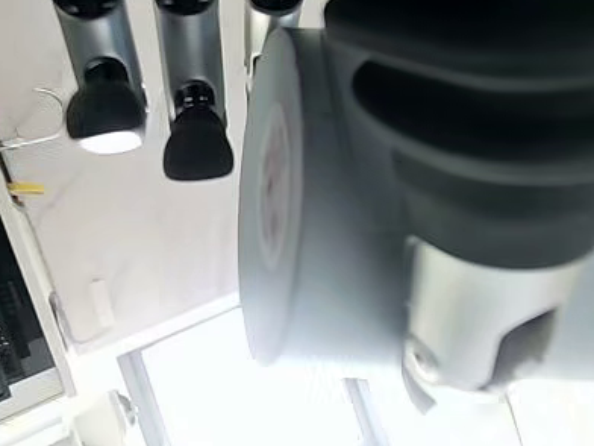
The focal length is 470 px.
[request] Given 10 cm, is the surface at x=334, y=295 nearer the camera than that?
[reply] Yep.
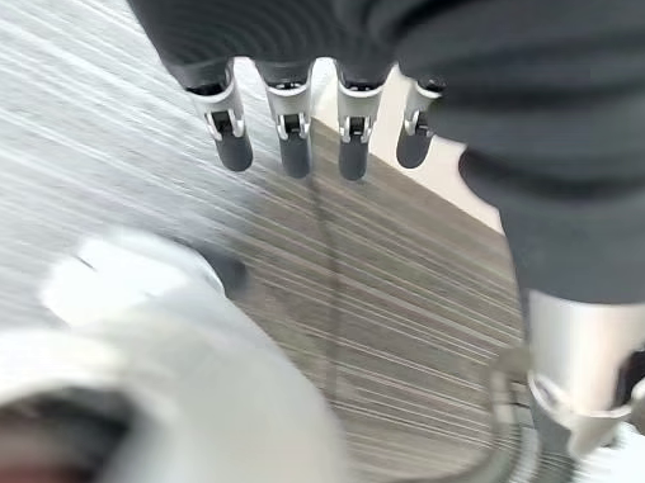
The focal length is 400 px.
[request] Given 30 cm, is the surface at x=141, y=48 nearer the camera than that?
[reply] Nope.
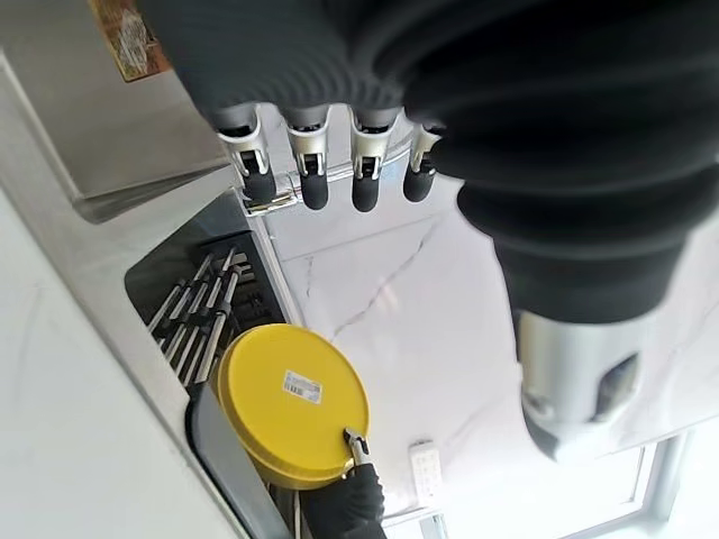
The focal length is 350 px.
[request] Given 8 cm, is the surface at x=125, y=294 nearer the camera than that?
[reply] Nope.
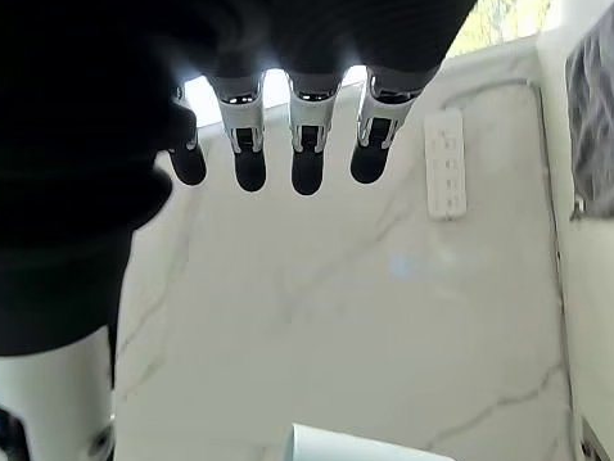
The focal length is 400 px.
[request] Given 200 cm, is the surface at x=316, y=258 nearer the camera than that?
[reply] Yep.
